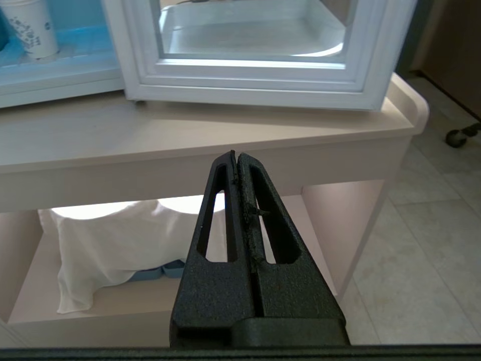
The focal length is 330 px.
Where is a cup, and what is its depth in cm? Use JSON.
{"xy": [35, 19], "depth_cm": 51.3}
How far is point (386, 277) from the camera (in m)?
1.22
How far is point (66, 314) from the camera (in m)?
0.79
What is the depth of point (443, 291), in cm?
117.8
